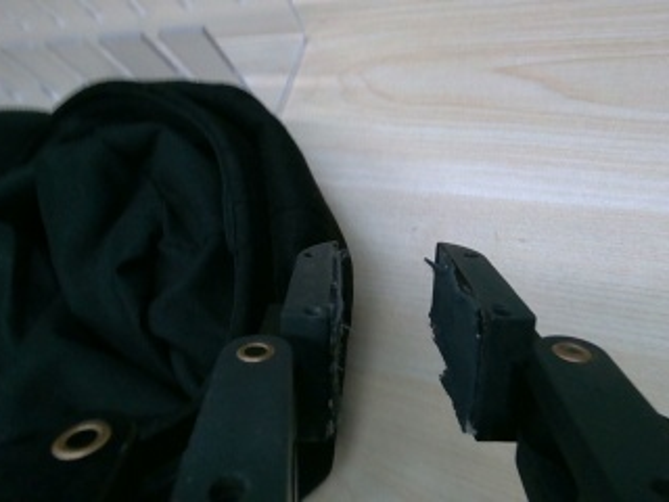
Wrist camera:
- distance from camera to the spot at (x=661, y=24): 200 mm
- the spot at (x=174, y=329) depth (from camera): 150 mm
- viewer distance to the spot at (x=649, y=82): 192 mm
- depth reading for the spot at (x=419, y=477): 164 mm
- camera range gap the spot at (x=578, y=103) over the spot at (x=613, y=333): 39 mm
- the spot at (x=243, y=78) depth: 277 mm
